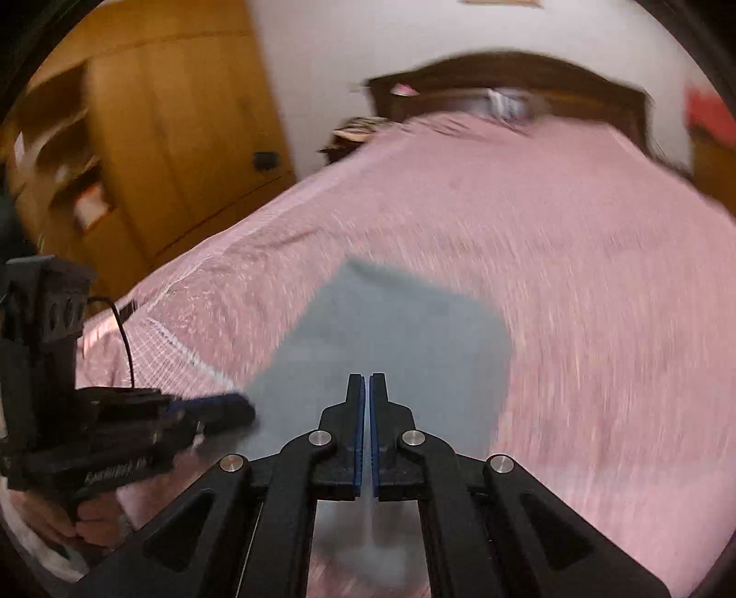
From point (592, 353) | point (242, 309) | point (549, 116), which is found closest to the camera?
point (592, 353)

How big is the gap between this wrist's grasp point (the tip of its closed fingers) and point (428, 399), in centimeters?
5.8

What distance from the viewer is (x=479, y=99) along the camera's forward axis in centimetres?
130.6

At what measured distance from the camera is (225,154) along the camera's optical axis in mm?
1637

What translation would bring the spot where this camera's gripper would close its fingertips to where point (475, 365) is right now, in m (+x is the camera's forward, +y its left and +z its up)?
(0.053, -0.071, -0.002)

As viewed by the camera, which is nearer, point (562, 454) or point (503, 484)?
point (503, 484)

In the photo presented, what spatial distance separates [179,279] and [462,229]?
0.46 m

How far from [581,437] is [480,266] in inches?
7.45

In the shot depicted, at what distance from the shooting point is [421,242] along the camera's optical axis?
32.8 cm

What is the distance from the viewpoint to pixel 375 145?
3.962 feet

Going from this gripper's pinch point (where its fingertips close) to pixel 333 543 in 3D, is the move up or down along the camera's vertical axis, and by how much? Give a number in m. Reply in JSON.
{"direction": "down", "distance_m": 0.089}

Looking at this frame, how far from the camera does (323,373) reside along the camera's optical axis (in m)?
0.20

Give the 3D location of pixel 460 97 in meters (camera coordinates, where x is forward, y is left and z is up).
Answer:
(1.353, -0.576, 1.330)

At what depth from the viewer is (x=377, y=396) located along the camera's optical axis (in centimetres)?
10.8

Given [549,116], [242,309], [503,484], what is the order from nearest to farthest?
[503,484], [242,309], [549,116]

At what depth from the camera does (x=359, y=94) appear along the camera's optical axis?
1.69 meters

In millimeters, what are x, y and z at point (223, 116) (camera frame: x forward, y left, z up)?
(1535, 1068, 1416)

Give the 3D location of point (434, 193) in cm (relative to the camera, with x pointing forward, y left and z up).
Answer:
(47.4, -11.8, 20.8)

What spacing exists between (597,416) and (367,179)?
2.157 feet

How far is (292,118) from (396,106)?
3.251ft

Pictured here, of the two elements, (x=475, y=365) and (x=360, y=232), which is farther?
(x=360, y=232)

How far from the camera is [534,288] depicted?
0.745 feet

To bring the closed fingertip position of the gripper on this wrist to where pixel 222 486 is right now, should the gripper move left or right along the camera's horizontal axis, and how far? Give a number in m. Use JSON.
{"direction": "left", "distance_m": 0.039}

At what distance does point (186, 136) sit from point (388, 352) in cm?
203.0

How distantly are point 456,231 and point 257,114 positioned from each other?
232.7 centimetres

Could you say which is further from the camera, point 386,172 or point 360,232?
point 386,172

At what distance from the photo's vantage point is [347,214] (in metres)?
0.47
